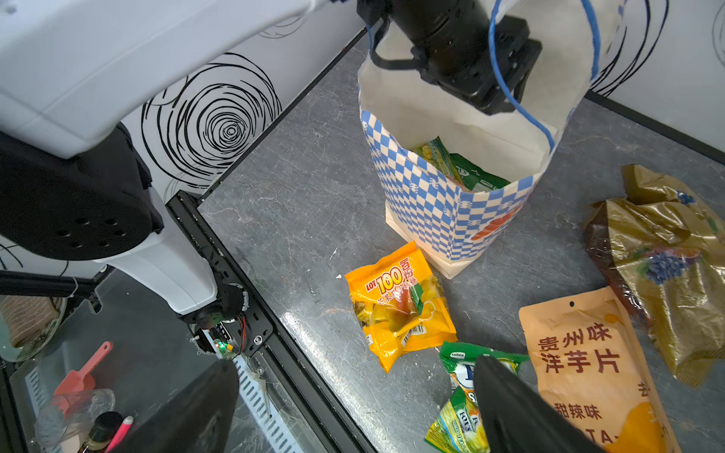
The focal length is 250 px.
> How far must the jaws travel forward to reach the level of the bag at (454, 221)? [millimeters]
172 millimetres
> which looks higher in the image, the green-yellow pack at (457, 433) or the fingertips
the fingertips
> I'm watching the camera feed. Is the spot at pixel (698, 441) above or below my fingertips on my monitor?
below
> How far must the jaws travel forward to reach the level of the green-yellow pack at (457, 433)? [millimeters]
120 millimetres
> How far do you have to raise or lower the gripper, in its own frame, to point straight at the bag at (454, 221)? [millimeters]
27 millimetres down
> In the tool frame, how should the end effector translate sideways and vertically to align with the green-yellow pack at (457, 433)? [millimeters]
138 millimetres to the right, 293 millimetres down
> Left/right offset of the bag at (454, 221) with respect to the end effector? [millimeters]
106 millimetres to the right
